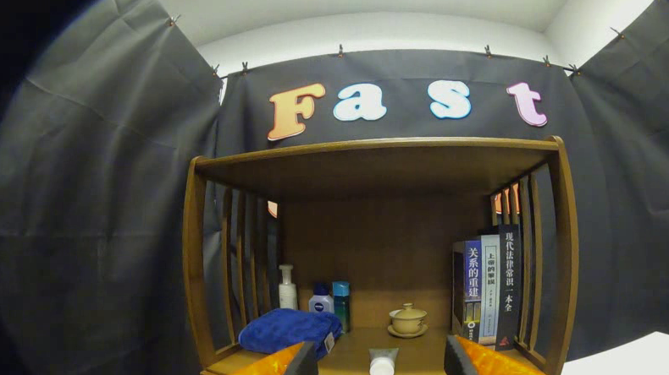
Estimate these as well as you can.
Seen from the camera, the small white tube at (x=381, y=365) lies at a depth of 32.3 cm.
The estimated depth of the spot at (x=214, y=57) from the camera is 173.4 cm.
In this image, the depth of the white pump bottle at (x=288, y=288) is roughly 64.5 cm.
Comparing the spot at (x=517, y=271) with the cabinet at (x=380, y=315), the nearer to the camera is the spot at (x=517, y=271).
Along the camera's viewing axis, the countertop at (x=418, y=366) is 36.1 cm out.
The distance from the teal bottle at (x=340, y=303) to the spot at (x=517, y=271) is 40.7 cm.
